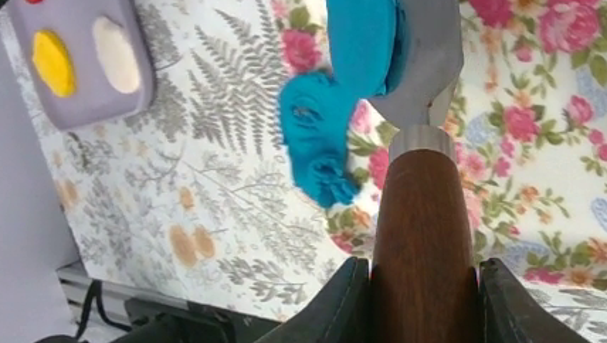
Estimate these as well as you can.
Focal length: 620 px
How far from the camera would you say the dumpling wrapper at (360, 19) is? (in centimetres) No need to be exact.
23 centimetres
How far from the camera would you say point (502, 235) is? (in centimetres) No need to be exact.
29 centimetres
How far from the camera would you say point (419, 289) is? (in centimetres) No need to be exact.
12 centimetres
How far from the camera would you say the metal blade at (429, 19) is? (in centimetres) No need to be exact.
20 centimetres
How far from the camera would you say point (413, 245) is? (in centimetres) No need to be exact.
13 centimetres
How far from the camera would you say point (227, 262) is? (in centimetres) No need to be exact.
51 centimetres
